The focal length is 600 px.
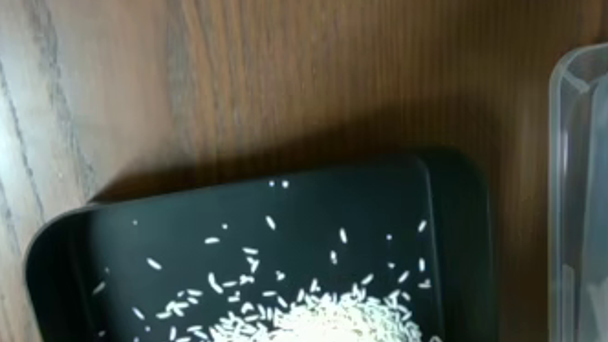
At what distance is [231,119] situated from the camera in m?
0.26

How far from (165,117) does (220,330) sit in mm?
103

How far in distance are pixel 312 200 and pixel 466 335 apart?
0.11 meters

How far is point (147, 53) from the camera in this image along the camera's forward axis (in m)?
0.25

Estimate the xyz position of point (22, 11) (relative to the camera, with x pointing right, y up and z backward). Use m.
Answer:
(-0.114, 0.064, -0.238)

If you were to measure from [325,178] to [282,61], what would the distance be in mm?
56

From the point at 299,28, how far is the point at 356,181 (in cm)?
7.4

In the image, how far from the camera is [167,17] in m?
0.25

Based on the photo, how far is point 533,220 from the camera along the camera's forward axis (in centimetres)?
30.3

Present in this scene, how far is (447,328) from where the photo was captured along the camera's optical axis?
30.3 cm

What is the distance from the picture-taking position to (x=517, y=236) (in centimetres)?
30.3

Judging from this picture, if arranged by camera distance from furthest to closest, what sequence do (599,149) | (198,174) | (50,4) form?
(599,149), (198,174), (50,4)

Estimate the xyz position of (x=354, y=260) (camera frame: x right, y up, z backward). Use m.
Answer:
(0.024, -0.043, -0.286)

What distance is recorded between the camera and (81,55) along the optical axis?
0.25m

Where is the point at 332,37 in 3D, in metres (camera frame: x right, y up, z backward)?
(0.012, 0.059, -0.264)

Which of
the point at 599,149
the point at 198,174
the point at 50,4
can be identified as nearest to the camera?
the point at 50,4

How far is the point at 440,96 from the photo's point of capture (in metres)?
0.28

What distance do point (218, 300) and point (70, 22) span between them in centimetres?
13.8

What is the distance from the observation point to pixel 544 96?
0.29 m

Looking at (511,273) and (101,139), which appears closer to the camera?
(101,139)

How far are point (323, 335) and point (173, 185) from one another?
104mm

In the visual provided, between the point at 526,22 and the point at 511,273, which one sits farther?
the point at 511,273

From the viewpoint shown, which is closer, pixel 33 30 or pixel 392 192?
pixel 33 30
